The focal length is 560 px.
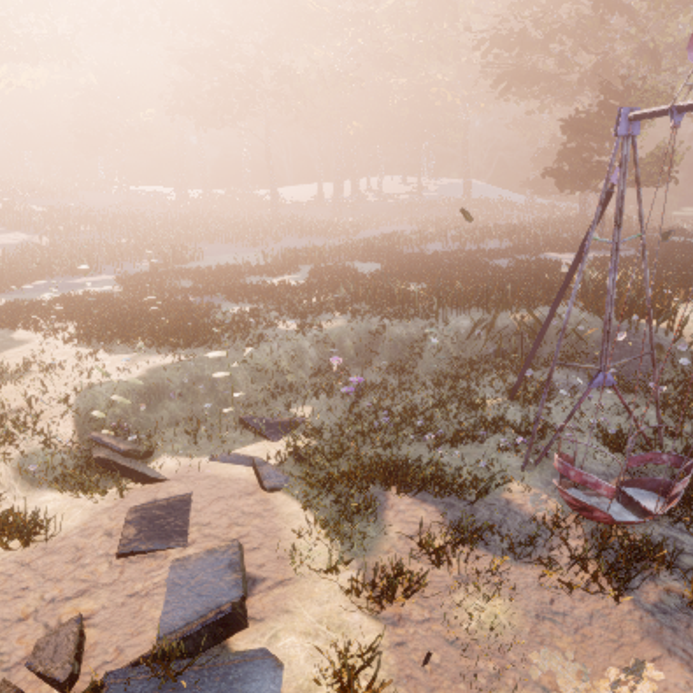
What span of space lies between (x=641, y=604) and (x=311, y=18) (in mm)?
52084

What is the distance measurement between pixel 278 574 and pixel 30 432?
6.95m

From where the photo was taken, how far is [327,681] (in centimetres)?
609

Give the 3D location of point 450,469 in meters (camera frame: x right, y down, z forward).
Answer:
(2.00, 2.39, 10.63)

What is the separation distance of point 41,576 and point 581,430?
1042cm

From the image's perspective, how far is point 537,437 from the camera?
1169 cm

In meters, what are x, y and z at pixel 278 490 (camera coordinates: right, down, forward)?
(-1.24, 2.66, 10.20)

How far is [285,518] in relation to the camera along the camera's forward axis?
30.6 feet

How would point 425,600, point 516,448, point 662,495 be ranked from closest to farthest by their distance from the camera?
point 425,600
point 662,495
point 516,448

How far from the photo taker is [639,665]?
6.35 m

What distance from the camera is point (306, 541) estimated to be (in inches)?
337

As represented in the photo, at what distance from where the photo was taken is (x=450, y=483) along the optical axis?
9856mm

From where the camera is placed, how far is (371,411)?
44.9 feet

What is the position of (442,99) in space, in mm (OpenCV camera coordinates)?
(11854, -29900, 69799)

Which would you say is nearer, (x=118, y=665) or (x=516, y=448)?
(x=118, y=665)

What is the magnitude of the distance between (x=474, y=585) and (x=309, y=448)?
5332mm

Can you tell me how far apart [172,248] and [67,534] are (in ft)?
95.9

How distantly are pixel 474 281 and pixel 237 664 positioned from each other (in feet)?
65.0

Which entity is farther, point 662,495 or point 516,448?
point 516,448

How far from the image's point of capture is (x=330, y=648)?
20.7 feet

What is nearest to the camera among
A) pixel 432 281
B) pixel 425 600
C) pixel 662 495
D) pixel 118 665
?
pixel 118 665

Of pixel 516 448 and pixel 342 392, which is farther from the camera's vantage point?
pixel 342 392

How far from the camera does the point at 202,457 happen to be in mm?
11735
